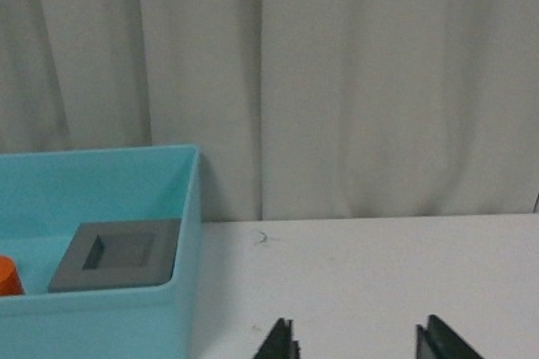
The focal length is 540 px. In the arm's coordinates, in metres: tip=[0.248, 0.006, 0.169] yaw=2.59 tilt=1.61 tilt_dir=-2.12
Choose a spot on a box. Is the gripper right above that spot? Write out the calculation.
Box: pixel (38, 342)
Going straight down, the gripper lands: below the image
Gap right in the image ≈ -0.191 m
Gap up in the image ≈ 0.210 m
Image right, in the arm's axes = (cos(yaw), sin(yaw)) = (cos(2.59), sin(2.59)) = (-0.852, 0.524)
Image up, in the arm's axes = (-sin(yaw), cos(yaw)) = (-0.524, -0.852)
Move = gap right × image right + gap up × image up = -0.191 × (-0.852, 0.524) + 0.210 × (-0.524, -0.852) = (0.053, -0.279) m
New position = tip + move = (0.248, 0.006) + (0.053, -0.279) = (0.301, -0.273) m
Length of the move = √(0.053² + (-0.279)²) = 0.284 m
Lined up (within 0.02 m)? 0.284 ≥ 0.02, so no
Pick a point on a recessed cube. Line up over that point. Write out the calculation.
Recessed cube: pixel (109, 254)
Going straight down, the gripper lands: below the image
Gap right in the image ≈ -0.165 m
Gap up in the image ≈ 0.300 m
Image right, in the arm's axes = (cos(yaw), sin(yaw)) = (cos(2.59), sin(2.59)) = (-0.852, 0.524)
Image up, in the arm's axes = (-sin(yaw), cos(yaw)) = (-0.524, -0.852)
Move = gap right × image right + gap up × image up = -0.165 × (-0.852, 0.524) + 0.300 × (-0.524, -0.852) = (-0.017, -0.342) m
New position = tip + move = (0.248, 0.006) + (-0.017, -0.342) = (0.231, -0.336) m
Length of the move = √((-0.017)² + (-0.342)²) = 0.342 m
Lined up to begin with (within 0.02 m)? 0.342 ≥ 0.02, so no
